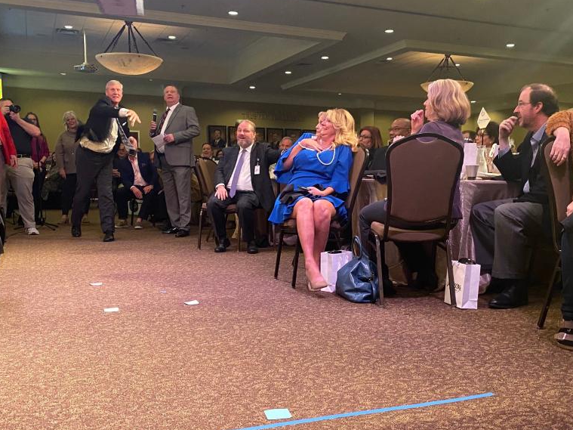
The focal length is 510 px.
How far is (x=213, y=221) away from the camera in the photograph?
460cm

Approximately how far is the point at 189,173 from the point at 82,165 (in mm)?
1103

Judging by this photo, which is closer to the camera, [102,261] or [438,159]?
[438,159]

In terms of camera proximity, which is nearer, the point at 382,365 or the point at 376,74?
the point at 382,365

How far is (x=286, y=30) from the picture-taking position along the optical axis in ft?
25.1

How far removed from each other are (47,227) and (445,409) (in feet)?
19.9

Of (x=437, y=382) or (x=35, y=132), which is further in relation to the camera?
(x=35, y=132)

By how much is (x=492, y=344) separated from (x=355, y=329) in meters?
0.56

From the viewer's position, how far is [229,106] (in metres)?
13.3

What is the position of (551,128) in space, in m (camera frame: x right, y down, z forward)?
(1.13, -0.37, 2.22)

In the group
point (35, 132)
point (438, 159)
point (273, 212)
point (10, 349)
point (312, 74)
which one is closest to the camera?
point (10, 349)

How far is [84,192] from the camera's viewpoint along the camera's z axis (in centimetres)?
501

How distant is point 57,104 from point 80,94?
1.85ft

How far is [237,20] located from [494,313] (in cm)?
606

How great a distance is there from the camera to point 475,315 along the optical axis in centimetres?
256

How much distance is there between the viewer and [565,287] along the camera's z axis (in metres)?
2.11

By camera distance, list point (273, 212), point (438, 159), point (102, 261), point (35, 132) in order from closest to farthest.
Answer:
point (438, 159), point (273, 212), point (102, 261), point (35, 132)

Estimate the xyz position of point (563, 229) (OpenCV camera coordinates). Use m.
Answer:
(1.11, 0.06, 2.10)

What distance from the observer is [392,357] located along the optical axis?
6.42 ft

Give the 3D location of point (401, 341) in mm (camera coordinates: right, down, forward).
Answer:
(472, 520, 2146)

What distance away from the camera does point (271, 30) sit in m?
7.65

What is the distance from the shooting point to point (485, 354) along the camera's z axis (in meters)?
2.01

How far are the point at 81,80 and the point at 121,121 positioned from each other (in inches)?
277
